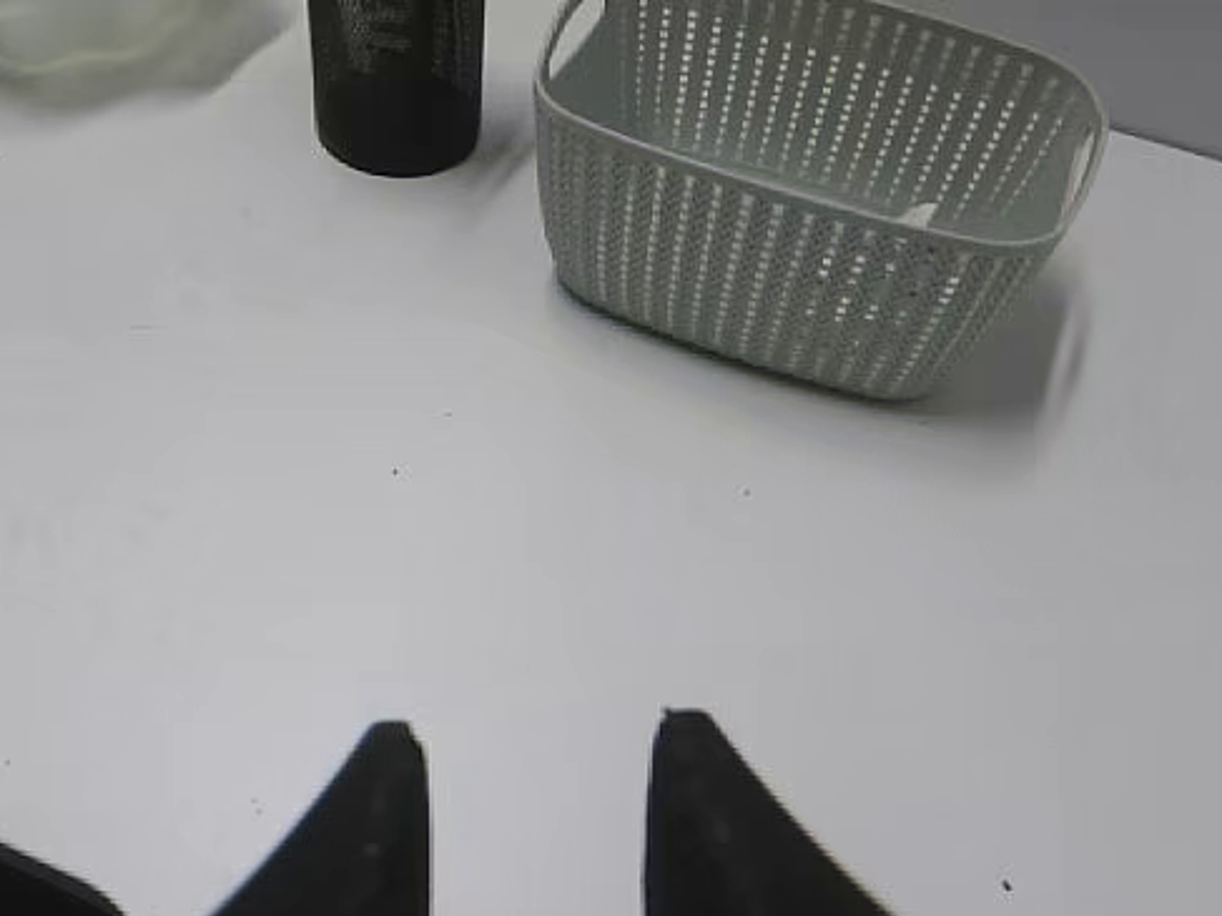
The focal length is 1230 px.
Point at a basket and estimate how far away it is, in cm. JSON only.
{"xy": [794, 202], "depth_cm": 41.8}
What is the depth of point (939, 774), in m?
0.382
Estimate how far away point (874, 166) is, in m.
0.547
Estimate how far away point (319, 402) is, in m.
0.462
